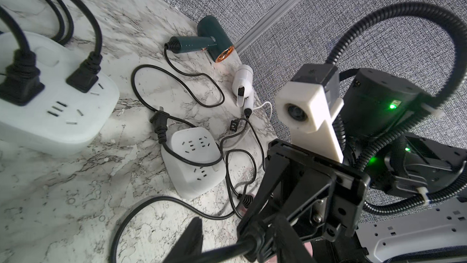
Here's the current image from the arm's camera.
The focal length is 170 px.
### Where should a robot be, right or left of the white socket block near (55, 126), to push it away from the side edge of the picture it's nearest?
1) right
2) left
2

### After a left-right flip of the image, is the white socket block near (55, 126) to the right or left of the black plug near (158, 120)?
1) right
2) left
1

